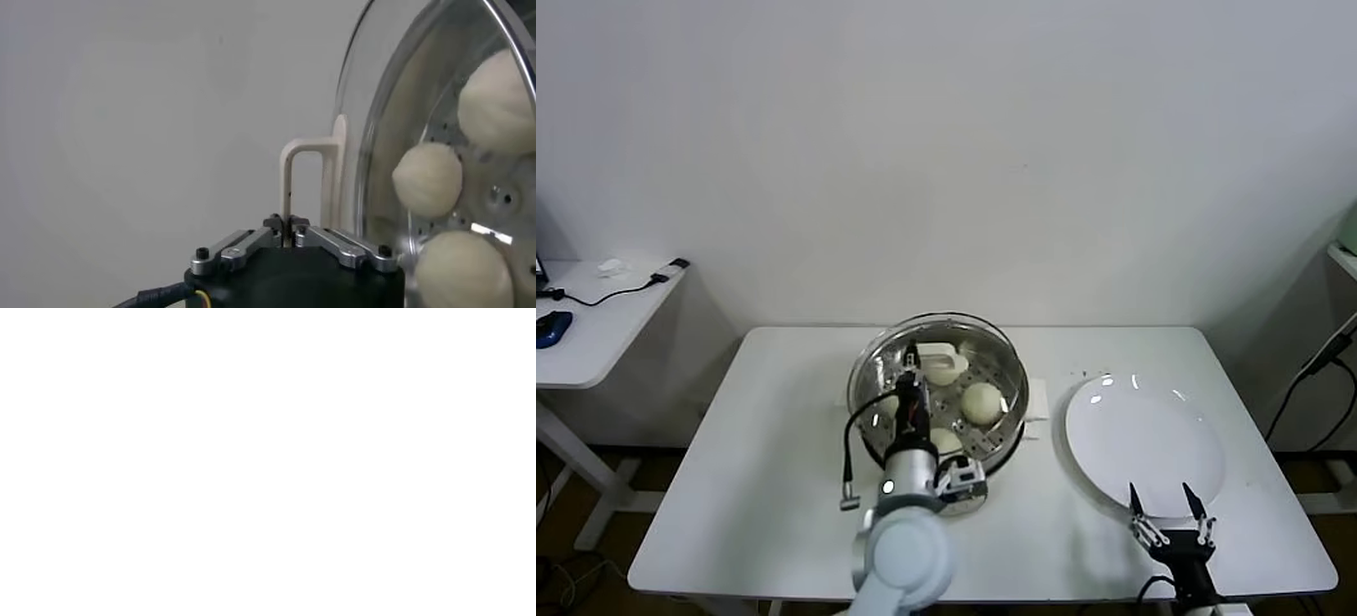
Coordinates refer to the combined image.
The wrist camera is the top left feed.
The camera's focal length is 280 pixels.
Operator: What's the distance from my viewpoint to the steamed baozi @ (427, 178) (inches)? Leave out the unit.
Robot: 11.0
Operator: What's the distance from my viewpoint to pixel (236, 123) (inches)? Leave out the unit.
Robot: 22.1
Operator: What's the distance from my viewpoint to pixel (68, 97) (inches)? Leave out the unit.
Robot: 21.8
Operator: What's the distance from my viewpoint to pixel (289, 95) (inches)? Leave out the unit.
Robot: 21.7
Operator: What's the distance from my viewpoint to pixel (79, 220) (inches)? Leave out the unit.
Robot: 23.8
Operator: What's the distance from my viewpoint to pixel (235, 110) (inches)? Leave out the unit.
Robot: 21.9
